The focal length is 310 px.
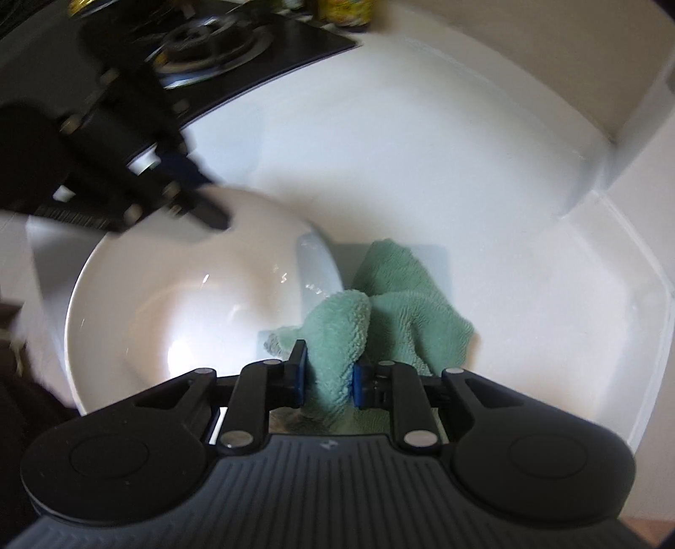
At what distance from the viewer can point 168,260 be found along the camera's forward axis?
0.221 m

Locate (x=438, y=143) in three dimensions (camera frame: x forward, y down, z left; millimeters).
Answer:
(312, -145, -118)

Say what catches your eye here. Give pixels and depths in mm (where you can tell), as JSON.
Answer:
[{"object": "white bowl", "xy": [168, 304], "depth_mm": 224}, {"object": "black gas hob", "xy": [219, 38], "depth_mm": 332}, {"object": "green cloth", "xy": [404, 308]}]

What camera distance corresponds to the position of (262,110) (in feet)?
1.065

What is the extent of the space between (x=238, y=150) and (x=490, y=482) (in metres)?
0.330

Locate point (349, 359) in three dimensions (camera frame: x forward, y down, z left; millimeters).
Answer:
(117, 32, -7)

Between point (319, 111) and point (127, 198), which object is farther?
point (319, 111)

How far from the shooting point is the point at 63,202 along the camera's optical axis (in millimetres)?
123

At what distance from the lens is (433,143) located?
0.311m

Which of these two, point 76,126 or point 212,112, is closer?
point 76,126

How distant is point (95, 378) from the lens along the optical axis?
0.526ft

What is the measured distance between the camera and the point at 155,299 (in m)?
0.220

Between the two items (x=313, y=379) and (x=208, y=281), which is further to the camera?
(x=208, y=281)

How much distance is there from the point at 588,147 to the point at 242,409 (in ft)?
1.530

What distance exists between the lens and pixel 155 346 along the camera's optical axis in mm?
215

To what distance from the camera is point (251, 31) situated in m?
0.371

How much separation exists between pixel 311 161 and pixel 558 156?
324 mm

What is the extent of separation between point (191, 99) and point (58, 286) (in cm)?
27.2
